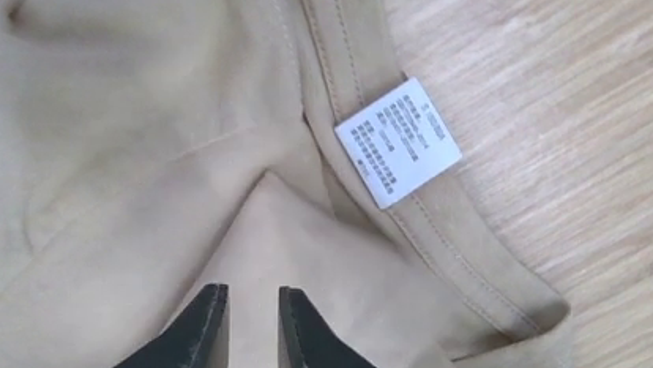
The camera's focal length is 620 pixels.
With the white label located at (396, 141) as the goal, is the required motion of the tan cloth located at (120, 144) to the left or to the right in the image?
right

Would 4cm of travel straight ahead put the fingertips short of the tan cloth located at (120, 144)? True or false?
true

